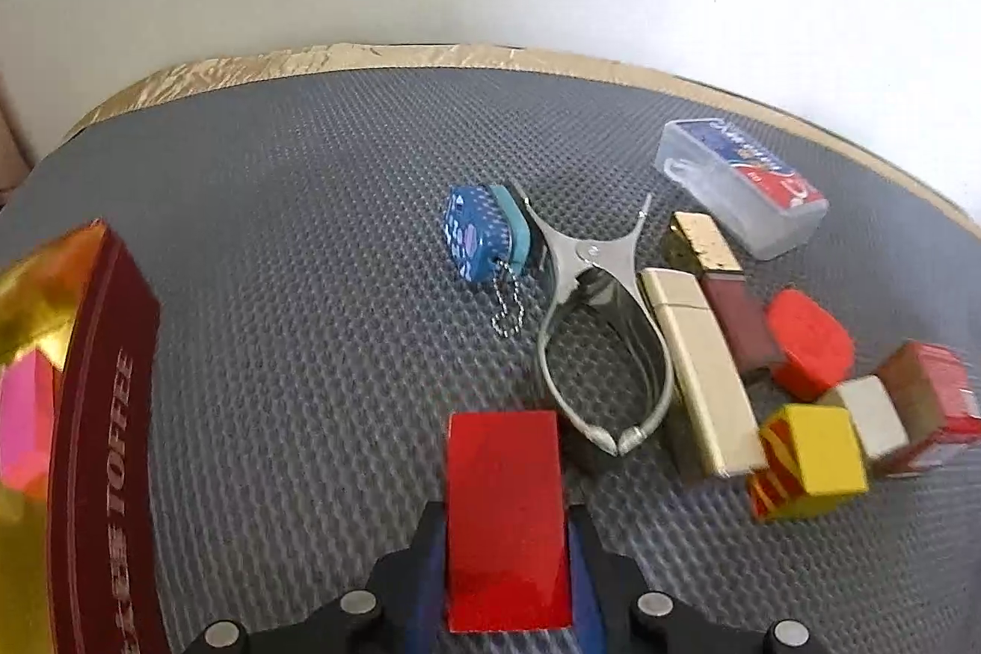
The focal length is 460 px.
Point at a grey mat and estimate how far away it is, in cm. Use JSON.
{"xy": [288, 325], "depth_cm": 15.5}
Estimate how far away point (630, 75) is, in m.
0.31
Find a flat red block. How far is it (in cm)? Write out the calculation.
Location: (505, 474)
Edge pixels: (448, 523), (564, 519)
Apparent size = sqrt((564 - 448)^2 + (523 - 519)^2) = 116 px
True size ≈ 2.9 cm
Distance from the camera = focal length * true size / apparent size = 460 * 2.9 / 116 = 11.5 cm
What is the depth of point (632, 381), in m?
0.15
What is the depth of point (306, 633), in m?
0.07
